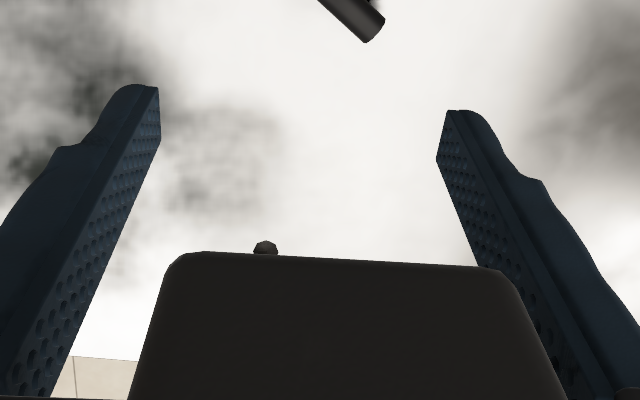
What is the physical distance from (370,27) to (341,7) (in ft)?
0.064

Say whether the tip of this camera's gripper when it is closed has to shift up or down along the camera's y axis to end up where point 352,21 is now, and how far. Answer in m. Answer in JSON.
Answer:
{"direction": "up", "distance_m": 0.076}

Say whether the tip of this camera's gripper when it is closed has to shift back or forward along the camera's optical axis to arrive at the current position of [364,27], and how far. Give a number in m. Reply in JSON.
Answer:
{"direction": "forward", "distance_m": 0.151}

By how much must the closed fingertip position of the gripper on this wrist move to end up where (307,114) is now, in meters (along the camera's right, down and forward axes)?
(-0.003, -0.033, 0.203)

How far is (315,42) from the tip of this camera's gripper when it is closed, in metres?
0.191

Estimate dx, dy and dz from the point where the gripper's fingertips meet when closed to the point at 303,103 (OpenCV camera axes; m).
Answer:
(-0.006, -0.039, 0.198)

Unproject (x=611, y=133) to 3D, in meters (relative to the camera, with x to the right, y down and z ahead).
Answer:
(0.193, -0.044, 0.384)

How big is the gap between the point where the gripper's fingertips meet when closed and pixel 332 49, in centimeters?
19.3

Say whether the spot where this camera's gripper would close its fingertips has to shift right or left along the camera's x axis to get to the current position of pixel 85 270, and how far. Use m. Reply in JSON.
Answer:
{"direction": "left", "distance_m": 0.038}

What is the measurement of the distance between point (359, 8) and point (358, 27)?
0.010 meters

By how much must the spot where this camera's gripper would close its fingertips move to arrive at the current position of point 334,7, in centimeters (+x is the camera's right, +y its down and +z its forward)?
(1.3, -8.2, 14.6)

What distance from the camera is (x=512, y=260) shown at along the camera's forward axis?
0.114m

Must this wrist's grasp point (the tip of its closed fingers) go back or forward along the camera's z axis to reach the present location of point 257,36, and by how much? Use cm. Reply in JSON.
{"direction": "forward", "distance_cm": 17.4}

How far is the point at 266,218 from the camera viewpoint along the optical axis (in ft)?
1.354

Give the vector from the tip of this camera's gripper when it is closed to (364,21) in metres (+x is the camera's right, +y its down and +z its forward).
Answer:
(0.029, -0.076, 0.149)

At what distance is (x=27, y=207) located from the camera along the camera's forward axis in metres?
0.106

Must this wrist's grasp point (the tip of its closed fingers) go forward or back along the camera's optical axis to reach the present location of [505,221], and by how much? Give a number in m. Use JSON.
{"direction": "back", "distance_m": 0.048}

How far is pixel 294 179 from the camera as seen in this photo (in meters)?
0.396

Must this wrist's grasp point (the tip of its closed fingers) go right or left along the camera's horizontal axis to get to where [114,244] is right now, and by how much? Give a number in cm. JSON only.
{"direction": "left", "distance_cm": 3.9}
